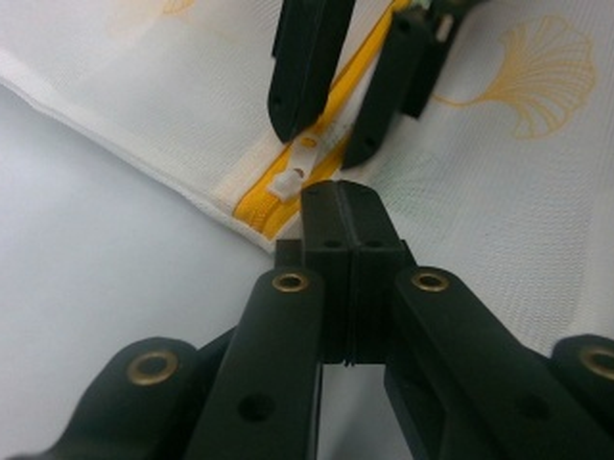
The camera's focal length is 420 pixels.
Point (252, 276) sits 10.9 cm from the camera.
Point (252, 276) lies at a distance from point (271, 33) of about 10.2 cm.
Compared with point (317, 265), point (524, 131) is farther from the lens by 6.6 cm.
